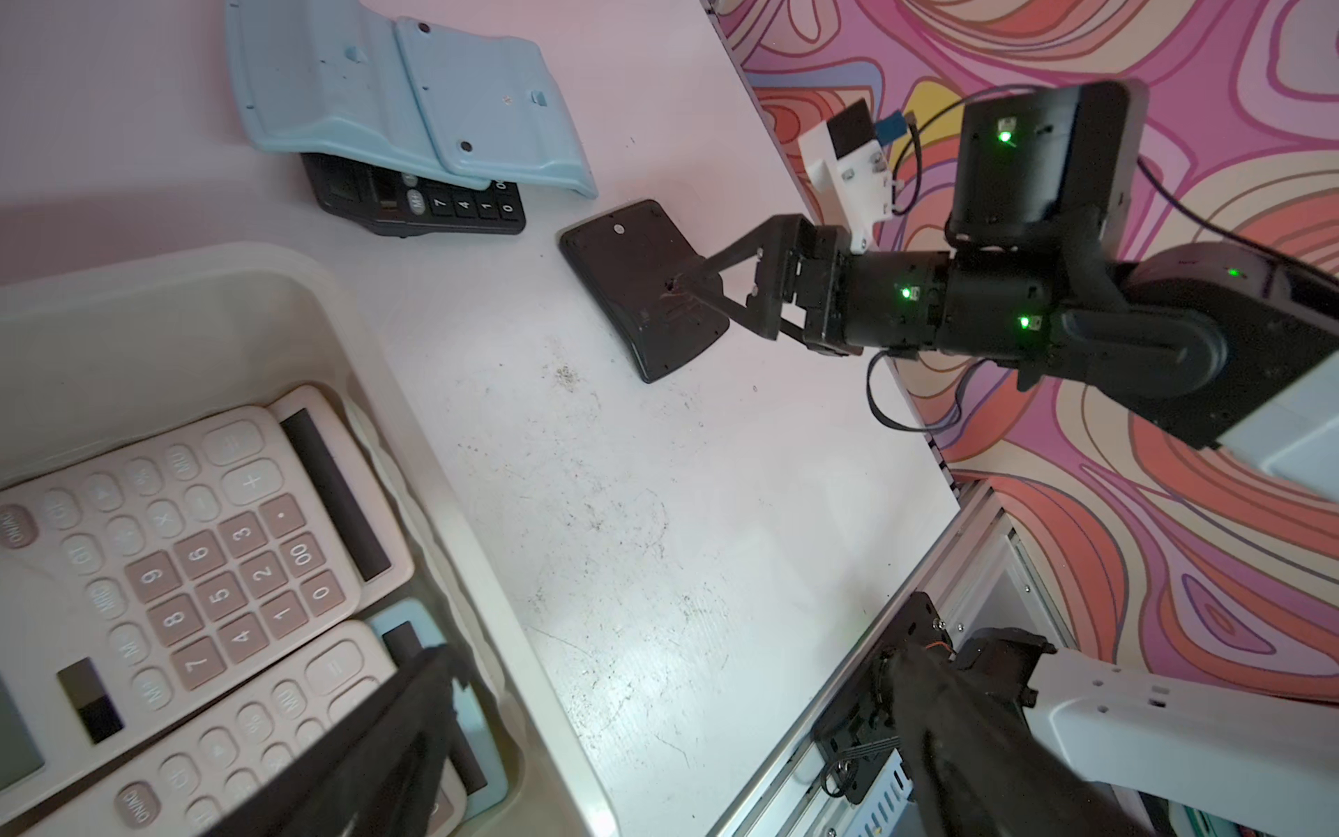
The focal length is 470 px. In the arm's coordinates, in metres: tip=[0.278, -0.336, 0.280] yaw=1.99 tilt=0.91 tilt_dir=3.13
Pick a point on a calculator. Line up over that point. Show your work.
Calculator: at (178, 565)
Where the gripper would land: (489, 613)
Gap right in the picture ≈ -0.148 m
Gap up in the picture ≈ 0.026 m
Picture right, in the arm's axes = (cos(yaw), sin(yaw)) = (cos(1.99), sin(1.99)) = (-0.407, 0.913)
Picture up, in the arm's axes = (-sin(yaw), cos(yaw)) = (-0.913, -0.407)
Move = gap right * picture right + gap up * picture up = -0.148 * (-0.407, 0.913) + 0.026 * (-0.913, -0.407) = (0.036, -0.146) m
Goal = tip + move = (0.278, -0.336) + (0.036, -0.146) = (0.314, -0.482) m
Length of the move = sqrt(0.036^2 + (-0.146)^2) = 0.150 m
Already lined up (within 0.02 m)? 0.150 >= 0.02, so no
